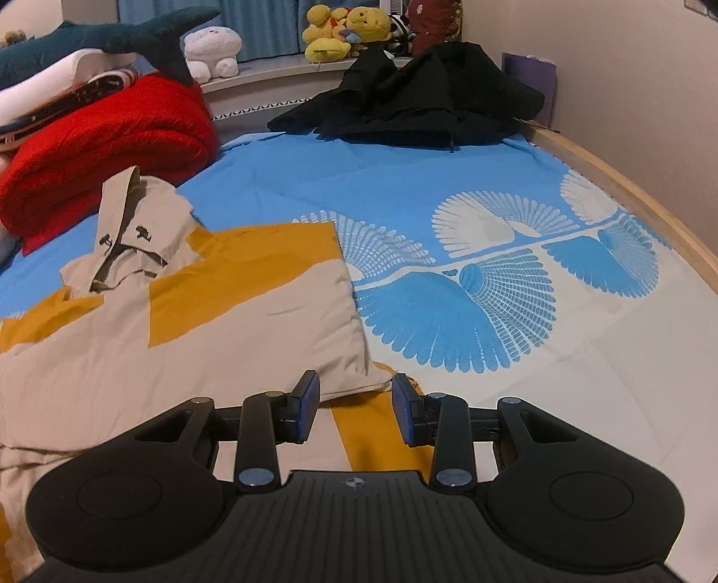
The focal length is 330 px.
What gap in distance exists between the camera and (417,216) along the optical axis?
51.5 cm

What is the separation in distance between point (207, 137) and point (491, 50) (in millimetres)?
1196

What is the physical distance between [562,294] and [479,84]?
2.035 ft

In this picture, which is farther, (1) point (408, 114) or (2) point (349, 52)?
(2) point (349, 52)

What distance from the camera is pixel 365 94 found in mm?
764

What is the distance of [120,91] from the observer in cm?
52.9

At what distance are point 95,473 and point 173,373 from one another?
0.305 meters

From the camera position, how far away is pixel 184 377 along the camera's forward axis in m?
0.310

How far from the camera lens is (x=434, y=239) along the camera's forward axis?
0.471 m

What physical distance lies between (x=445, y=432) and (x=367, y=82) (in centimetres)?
95.2

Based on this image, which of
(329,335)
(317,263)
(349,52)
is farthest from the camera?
(349,52)

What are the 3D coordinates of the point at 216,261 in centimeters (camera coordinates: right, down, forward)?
(-19.0, -5.9, 41.7)

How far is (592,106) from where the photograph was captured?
825 mm

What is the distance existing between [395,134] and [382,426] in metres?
0.681

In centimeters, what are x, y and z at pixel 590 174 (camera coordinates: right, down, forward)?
(54.2, -30.7, 60.4)

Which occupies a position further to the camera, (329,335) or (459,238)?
(459,238)

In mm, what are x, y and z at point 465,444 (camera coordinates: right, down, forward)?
(24, 32, 69)

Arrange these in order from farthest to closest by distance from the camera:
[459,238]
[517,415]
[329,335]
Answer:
[459,238] > [329,335] > [517,415]

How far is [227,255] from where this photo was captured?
16.87 inches

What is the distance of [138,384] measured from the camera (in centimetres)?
30.2

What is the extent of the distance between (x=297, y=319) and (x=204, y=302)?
0.411ft

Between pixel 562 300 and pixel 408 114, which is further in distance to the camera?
pixel 408 114

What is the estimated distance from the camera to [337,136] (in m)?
0.778
